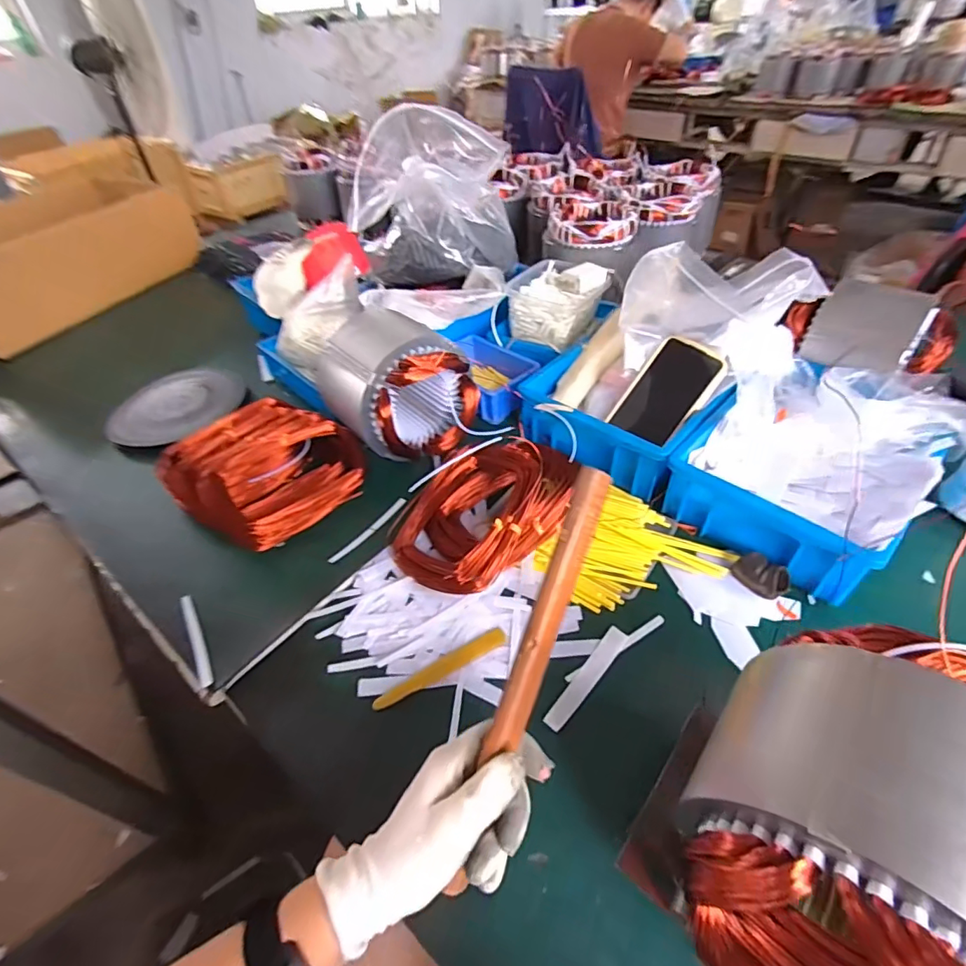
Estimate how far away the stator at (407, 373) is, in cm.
62.4
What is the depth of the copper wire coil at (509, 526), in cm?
55.4
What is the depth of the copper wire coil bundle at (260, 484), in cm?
60.7
